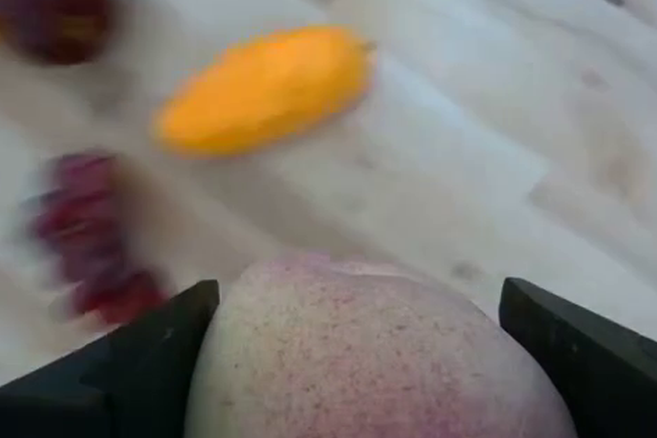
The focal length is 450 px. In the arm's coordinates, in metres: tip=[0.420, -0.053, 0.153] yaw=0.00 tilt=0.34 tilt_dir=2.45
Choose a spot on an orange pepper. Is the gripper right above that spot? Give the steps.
Orange pepper: pixel (266, 89)
Going straight down, the gripper lands at: (353, 300)
Error right in the image ≈ -0.061 m
Error up in the image ≈ 0.066 m
Image right, in the arm's axes = (cos(yaw), sin(yaw)) = (cos(0.00), sin(0.00)) = (1.000, 0.000)
Image up, in the arm's axes = (-sin(yaw), cos(yaw)) = (0.000, 1.000)
Move = error right × image right + error up × image up = -0.061 × (1.000, 0.000) + 0.066 × (0.000, 1.000) = (-0.061, 0.066) m
New position = tip + move = (0.420, -0.053) + (-0.061, 0.066) = (0.359, 0.013) m
Length of the move = √((-0.061)² + 0.066²) = 0.090 m
Lined up (within 0.02 m)? 0.090 ≥ 0.02, so no
